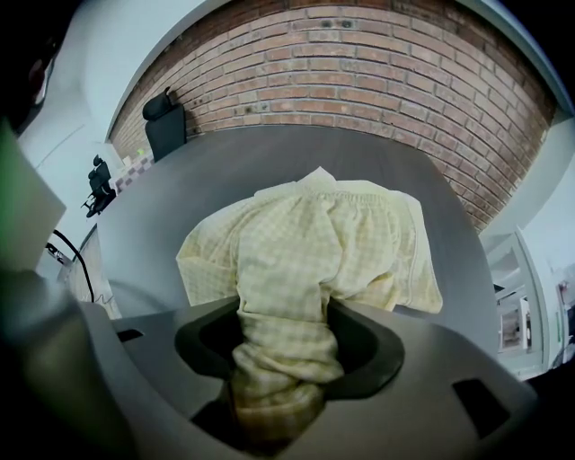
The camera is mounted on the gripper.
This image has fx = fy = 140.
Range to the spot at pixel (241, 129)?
55.7 cm.
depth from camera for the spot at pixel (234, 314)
7.7 cm.
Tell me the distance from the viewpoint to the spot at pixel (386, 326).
5.2 cm.
